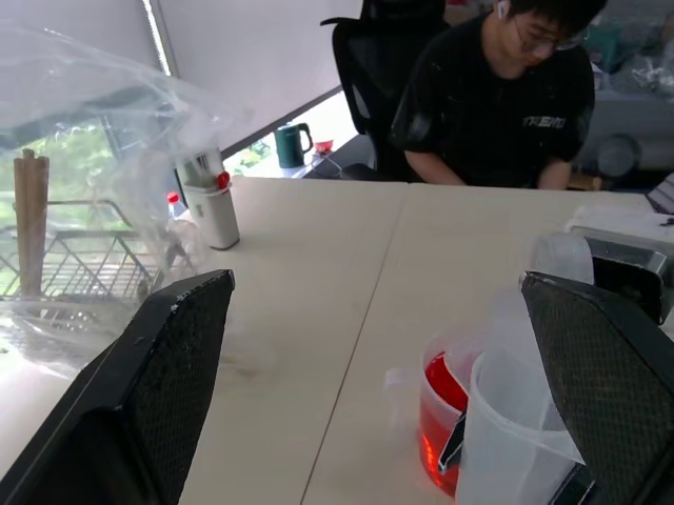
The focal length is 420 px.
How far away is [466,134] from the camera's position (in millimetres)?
952

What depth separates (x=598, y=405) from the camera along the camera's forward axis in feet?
0.234

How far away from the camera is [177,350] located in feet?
0.233

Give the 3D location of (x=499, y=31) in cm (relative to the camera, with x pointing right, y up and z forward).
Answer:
(33.4, 46.2, 84.7)

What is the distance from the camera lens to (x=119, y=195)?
34.7 cm

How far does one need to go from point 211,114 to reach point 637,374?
34.6 centimetres

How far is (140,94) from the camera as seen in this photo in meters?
0.325

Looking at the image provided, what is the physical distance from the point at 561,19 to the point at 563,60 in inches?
5.76

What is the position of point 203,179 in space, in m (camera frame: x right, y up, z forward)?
(-0.183, 0.104, 0.571)

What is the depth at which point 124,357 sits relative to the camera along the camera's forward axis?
0.063 m

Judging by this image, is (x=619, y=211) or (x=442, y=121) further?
(x=442, y=121)

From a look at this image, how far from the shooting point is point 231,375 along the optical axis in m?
0.422

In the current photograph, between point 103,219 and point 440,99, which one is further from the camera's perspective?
point 440,99

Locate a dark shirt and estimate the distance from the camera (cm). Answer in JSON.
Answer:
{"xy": [495, 95], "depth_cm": 90.9}

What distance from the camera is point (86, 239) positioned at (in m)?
0.338

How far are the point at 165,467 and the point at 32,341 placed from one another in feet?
1.225

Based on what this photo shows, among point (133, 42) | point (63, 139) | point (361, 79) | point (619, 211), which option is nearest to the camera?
point (619, 211)

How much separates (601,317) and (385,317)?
0.415 metres
